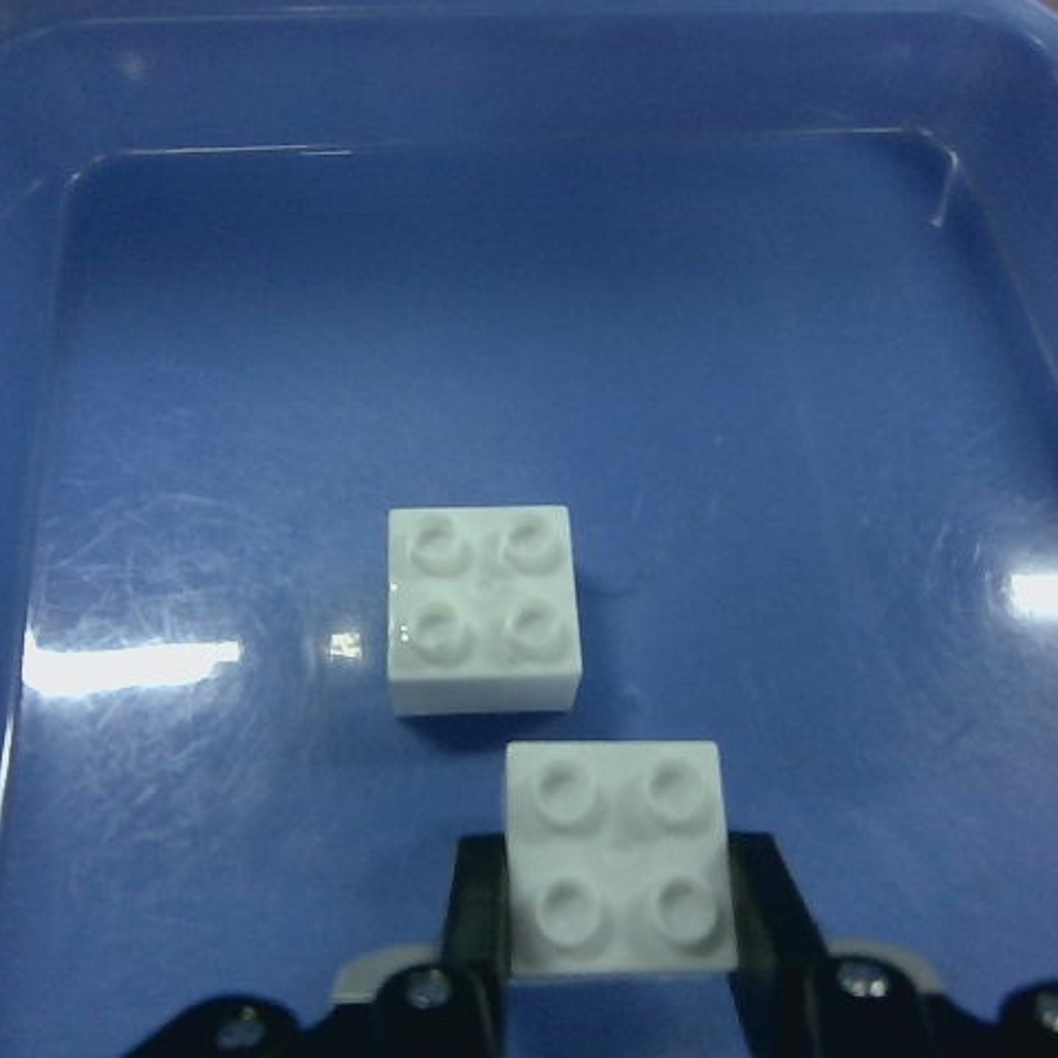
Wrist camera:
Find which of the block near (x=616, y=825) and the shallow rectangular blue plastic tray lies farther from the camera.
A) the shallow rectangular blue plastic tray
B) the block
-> A) the shallow rectangular blue plastic tray
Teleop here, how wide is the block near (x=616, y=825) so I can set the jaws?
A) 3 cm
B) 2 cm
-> A) 3 cm
